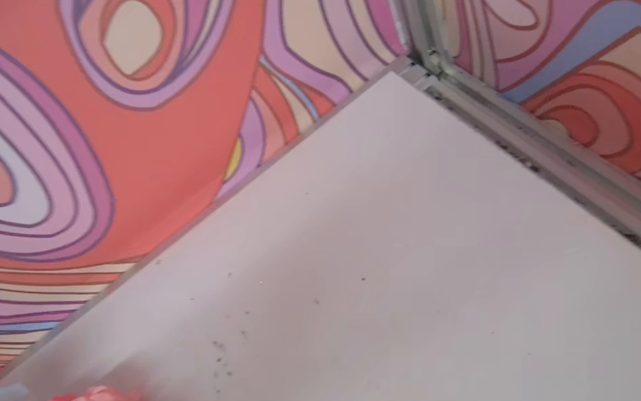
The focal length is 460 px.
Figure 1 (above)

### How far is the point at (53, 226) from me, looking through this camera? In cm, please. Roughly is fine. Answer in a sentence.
The point at (53, 226) sits about 50 cm away.

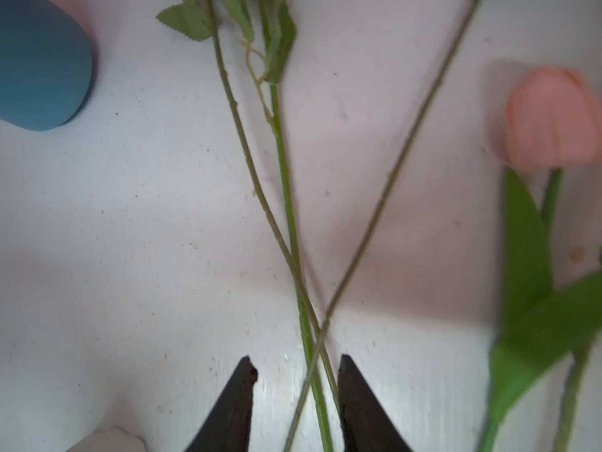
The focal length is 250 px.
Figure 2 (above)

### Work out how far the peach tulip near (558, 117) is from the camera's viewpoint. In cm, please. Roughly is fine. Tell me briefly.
Estimated at 12 cm.

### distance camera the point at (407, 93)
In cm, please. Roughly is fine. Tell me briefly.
Maybe 16 cm.

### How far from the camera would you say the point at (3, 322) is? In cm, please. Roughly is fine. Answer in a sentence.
The depth is 23 cm.

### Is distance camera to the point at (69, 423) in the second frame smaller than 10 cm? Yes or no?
no

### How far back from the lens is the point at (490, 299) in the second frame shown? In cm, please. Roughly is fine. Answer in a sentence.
It's 14 cm away.

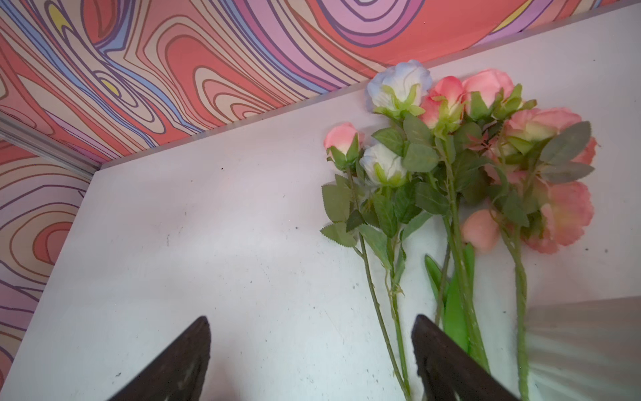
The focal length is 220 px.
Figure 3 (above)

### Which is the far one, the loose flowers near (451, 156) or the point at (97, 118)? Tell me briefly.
The point at (97, 118), I'd say.

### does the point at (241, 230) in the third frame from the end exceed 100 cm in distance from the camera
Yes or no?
no

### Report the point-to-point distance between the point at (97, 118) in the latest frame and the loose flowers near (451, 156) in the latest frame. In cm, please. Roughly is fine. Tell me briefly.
About 68 cm apart.

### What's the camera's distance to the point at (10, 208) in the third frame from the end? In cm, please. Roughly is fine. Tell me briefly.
Depth: 47 cm.

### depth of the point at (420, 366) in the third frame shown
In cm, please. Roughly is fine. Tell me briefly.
Around 9 cm.

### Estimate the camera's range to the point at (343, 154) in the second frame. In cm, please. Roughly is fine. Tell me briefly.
Around 17 cm.

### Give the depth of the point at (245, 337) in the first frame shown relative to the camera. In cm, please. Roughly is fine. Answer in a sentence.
The depth is 41 cm.

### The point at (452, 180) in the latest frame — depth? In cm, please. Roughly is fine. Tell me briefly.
Roughly 25 cm.

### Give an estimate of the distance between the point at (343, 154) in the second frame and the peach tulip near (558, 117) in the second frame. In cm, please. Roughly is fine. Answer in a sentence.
They're about 10 cm apart.

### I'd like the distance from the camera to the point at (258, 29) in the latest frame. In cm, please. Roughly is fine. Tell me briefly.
Maybe 35 cm.

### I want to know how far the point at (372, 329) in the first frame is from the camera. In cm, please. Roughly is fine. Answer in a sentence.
That's 37 cm.

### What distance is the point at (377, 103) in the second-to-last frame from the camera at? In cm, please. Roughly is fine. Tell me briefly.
Approximately 16 cm.

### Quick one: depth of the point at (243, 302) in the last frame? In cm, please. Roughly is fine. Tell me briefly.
Looks like 31 cm.

